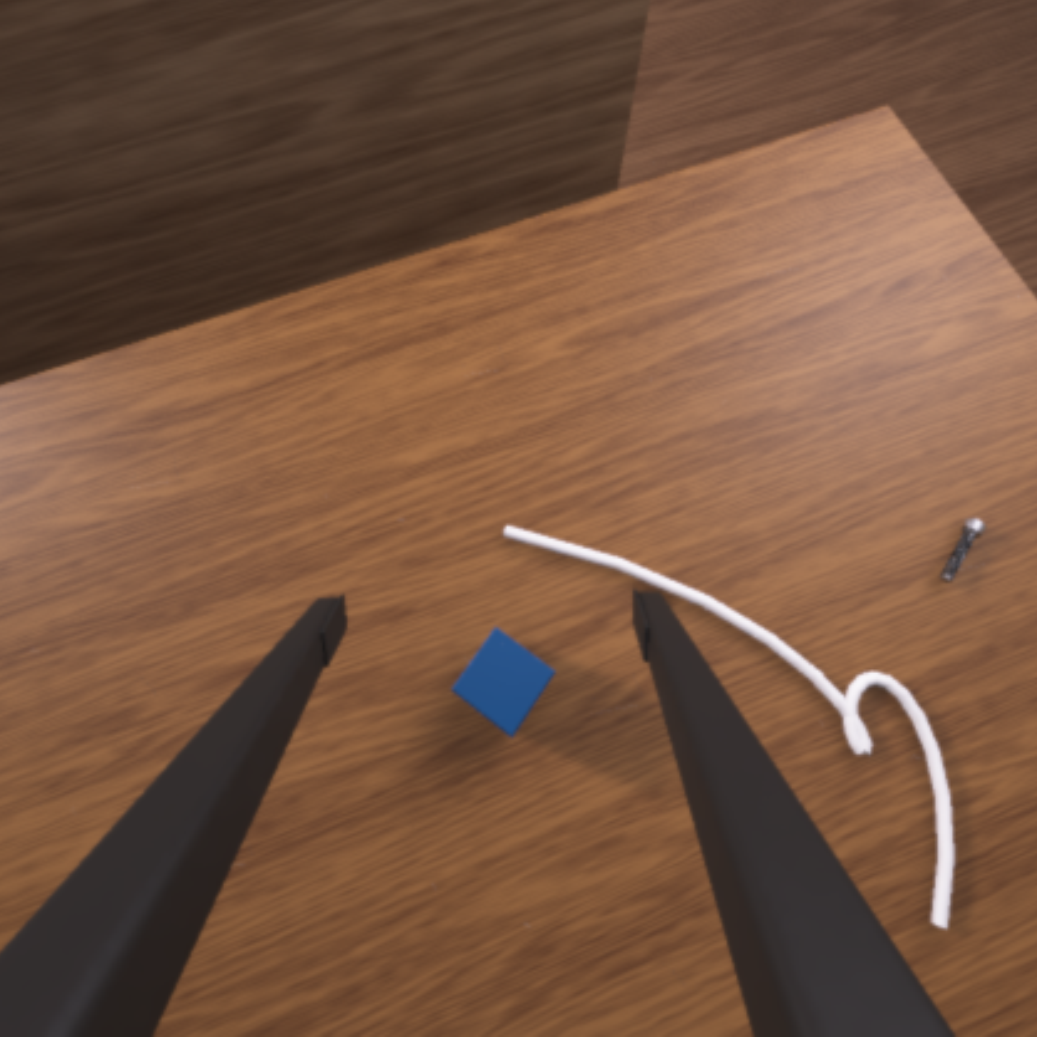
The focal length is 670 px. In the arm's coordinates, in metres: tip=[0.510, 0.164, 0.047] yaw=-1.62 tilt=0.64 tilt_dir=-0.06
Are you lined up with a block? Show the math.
Block: at (504, 680)
Going straight down, the gripper lands at: (506, 647)
Offset right in the image ≈ 0.000 m
Offset up in the image ≈ -0.012 m
Image right, in the arm's axes = (cos(yaw), sin(yaw)) = (cos(-1.62), sin(-1.62)) = (-0.049, -0.999)
Image up, in the arm's axes = (-sin(yaw), cos(yaw)) = (0.999, -0.049)
Move = offset right × image right + offset up × image up = 0.000 × (-0.049, -0.999) + (-0.012) × (0.999, -0.049) = (-0.012, 0.001) m
New position = tip + move = (0.510, 0.164) + (-0.012, 0.001) = (0.498, 0.165) m
Distance to move = √((-0.012)² + 0.001²) = 0.012 m
Lined up (within 0.02 m)? 0.012 < 0.02, so yes
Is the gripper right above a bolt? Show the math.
Bolt: at (961, 549)
Going straight down, the gripper lands at: (506, 647)
Offset right in the image ≈ 0.192 m
Offset up in the image ≈ 0.039 m
Image right, in the arm's axes = (cos(yaw), sin(yaw)) = (cos(-1.62), sin(-1.62)) = (-0.049, -0.999)
Image up, in the arm's axes = (-sin(yaw), cos(yaw)) = (0.999, -0.049)
Move = offset right × image right + offset up × image up = 0.192 × (-0.049, -0.999) + 0.039 × (0.999, -0.049) = (0.030, -0.194) m
New position = tip + move = (0.510, 0.164) + (0.030, -0.194) = (0.540, -0.030) m
Distance to move = √(0.030² + (-0.194)²) = 0.196 m
Lined up (within 0.02 m)? 0.196 ≥ 0.02, so no
